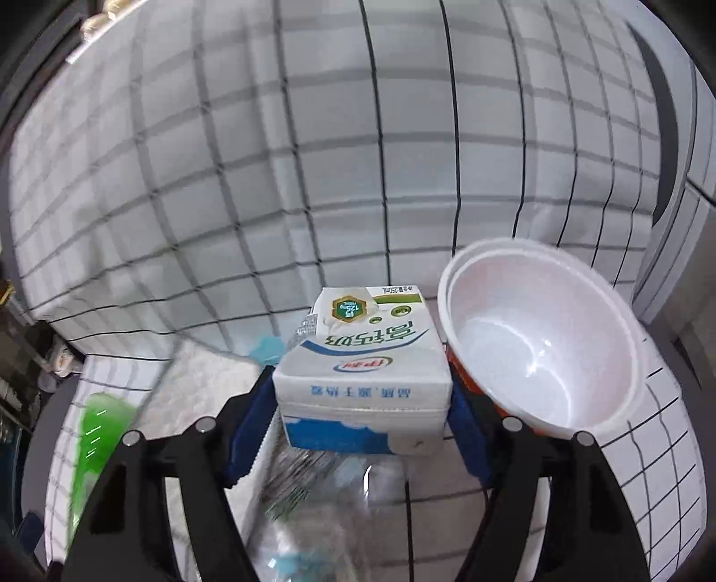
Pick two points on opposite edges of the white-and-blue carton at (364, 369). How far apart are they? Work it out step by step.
Actual span ≈ 6.4 cm
Edge pixels: (275, 369), (449, 369)
Span in the image = 449 - 275 = 174 px
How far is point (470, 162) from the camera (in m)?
0.140
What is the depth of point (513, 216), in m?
0.159
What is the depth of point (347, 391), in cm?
9.2
